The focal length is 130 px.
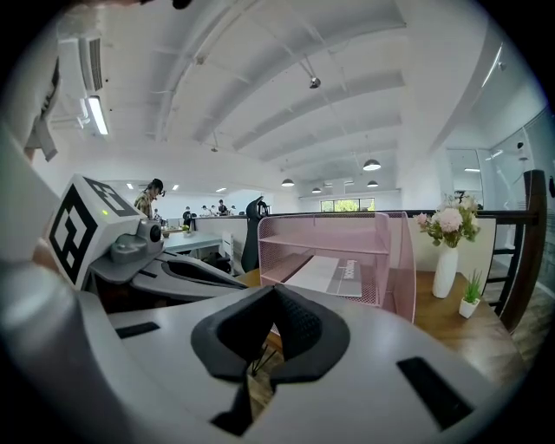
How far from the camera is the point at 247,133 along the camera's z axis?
3.689m

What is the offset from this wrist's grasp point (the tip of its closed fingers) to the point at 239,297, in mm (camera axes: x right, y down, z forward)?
(-18, 1, -25)

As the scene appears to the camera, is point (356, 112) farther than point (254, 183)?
No

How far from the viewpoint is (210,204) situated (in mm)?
4909

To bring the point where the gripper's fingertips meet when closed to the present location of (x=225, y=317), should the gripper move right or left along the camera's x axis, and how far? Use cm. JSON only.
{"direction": "left", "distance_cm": 2.0}

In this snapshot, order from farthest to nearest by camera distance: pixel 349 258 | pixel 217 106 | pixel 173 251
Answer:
1. pixel 217 106
2. pixel 173 251
3. pixel 349 258

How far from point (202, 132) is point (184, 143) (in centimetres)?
87.2

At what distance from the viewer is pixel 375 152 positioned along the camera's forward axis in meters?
3.662

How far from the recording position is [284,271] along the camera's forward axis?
282 millimetres

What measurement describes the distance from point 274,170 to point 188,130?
3676mm

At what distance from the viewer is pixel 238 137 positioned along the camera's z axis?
149.83 inches

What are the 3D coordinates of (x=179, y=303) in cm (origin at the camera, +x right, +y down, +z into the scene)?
(-7.1, 6.2, 7.5)

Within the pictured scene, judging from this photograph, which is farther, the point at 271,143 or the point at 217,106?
the point at 271,143

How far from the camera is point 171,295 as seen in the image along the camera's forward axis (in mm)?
69

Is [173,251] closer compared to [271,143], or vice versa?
[173,251]

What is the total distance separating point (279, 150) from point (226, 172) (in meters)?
2.163

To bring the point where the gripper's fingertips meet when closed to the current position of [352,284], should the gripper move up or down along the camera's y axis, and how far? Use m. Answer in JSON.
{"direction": "down", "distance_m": 0.061}

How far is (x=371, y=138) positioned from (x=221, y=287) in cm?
503.0

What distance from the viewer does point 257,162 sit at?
5.222 metres

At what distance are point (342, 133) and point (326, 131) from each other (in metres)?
0.527

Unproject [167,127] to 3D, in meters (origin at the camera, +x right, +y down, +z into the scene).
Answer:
(-2.822, -2.398, 2.404)

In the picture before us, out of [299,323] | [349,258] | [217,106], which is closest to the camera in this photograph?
[299,323]

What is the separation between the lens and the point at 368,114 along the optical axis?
240.0 centimetres

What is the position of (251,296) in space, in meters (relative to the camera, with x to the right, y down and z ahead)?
(-0.018, 0.055, 0.085)

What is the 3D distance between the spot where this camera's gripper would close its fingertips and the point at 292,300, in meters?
0.033

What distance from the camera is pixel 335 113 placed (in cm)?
263.1

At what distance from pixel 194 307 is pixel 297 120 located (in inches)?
164.97
